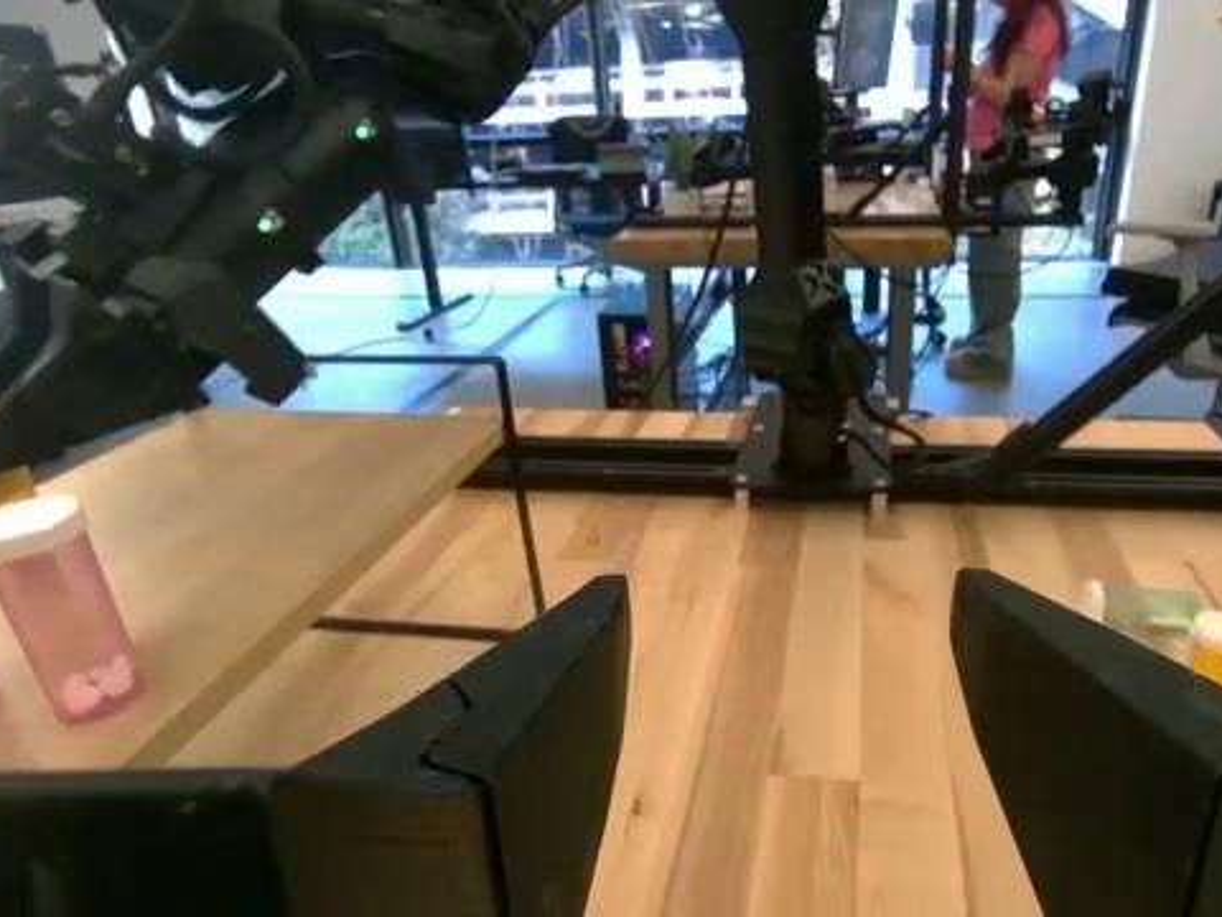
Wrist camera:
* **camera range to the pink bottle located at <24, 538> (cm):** 21.9
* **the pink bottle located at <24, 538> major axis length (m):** 0.066
